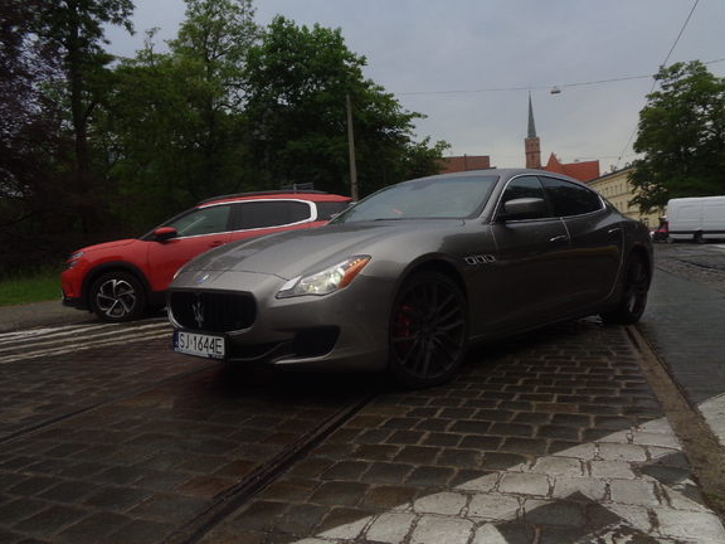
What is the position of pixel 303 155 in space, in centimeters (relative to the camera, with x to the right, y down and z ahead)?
(-324, -644, 3739)

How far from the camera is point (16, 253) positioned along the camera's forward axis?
17911mm

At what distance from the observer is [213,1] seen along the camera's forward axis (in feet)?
137

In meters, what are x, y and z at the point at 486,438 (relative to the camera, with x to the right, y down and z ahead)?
(0.59, 0.80, 3.25)

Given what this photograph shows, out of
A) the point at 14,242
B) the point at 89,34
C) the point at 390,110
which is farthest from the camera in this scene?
the point at 390,110

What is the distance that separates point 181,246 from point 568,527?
7.76m

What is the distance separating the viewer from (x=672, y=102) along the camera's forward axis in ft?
167

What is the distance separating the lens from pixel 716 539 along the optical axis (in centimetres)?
218

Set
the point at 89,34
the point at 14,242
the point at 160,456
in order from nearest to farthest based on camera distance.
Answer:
the point at 160,456 < the point at 14,242 < the point at 89,34

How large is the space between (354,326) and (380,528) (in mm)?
1610

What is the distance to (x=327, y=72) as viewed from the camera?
128 ft

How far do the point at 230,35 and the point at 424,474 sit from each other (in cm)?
4369

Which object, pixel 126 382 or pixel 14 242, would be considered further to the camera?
pixel 14 242

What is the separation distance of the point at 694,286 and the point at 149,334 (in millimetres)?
8566

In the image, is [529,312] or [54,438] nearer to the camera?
[54,438]

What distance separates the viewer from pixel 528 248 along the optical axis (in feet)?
16.6

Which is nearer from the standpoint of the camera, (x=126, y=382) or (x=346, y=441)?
(x=346, y=441)

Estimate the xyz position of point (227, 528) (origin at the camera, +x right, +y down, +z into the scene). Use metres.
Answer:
(-0.48, 0.91, 2.39)

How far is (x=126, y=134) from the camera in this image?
32.4 metres

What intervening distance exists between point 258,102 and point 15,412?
36709 mm

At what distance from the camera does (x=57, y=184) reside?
733 inches

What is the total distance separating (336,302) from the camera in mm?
3793

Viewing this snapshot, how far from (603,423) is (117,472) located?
235cm
